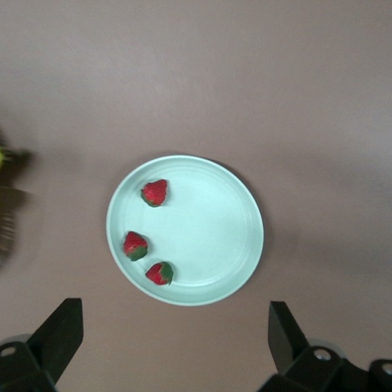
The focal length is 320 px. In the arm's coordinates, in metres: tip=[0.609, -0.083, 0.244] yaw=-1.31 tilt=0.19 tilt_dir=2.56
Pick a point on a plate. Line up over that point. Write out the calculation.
Plate: at (211, 238)
Going straight down, the gripper lands at: (214, 208)
Error right in the picture ≈ -0.005 m
Error up in the picture ≈ -0.041 m
Picture right, in the arm's axes = (cos(yaw), sin(yaw)) = (cos(-1.31), sin(-1.31)) = (0.258, -0.966)
Picture up, in the arm's axes = (-sin(yaw), cos(yaw)) = (0.966, 0.258)
Move = error right × picture right + error up × picture up = -0.005 × (0.258, -0.966) + (-0.041) × (0.966, 0.258) = (-0.041, -0.006) m
Target = tip + move = (0.609, -0.083) + (-0.041, -0.006) = (0.568, -0.089) m
Distance to move = √((-0.041)² + (-0.006)²) = 0.041 m
Lined up to begin with (within 0.02 m)? 0.041 ≥ 0.02, so no
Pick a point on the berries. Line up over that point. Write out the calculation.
Berries: at (135, 244)
Going straight down, the gripper lands at: (214, 208)
Error right in the picture ≈ -0.103 m
Error up in the picture ≈ -0.047 m
Picture right, in the arm's axes = (cos(yaw), sin(yaw)) = (cos(-1.31), sin(-1.31)) = (0.258, -0.966)
Picture up, in the arm's axes = (-sin(yaw), cos(yaw)) = (0.966, 0.258)
Move = error right × picture right + error up × picture up = -0.103 × (0.258, -0.966) + (-0.047) × (0.966, 0.258) = (-0.072, 0.087) m
Target = tip + move = (0.609, -0.083) + (-0.072, 0.087) = (0.537, 0.004) m
Distance to move = √((-0.072)² + 0.087²) = 0.113 m
Lined up to begin with (within 0.02 m)? 0.113 ≥ 0.02, so no
